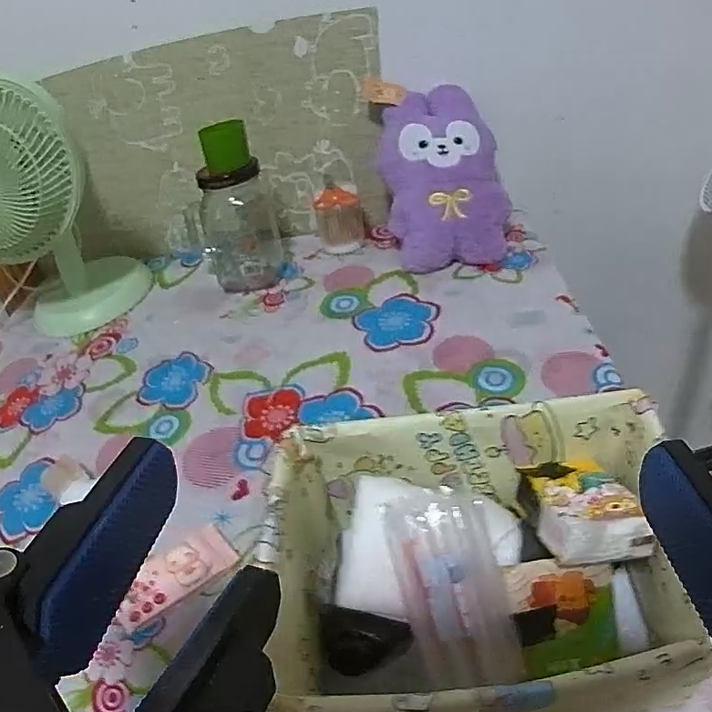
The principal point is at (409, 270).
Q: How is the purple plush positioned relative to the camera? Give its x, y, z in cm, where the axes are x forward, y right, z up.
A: (60.2, 3.5, 14.5)
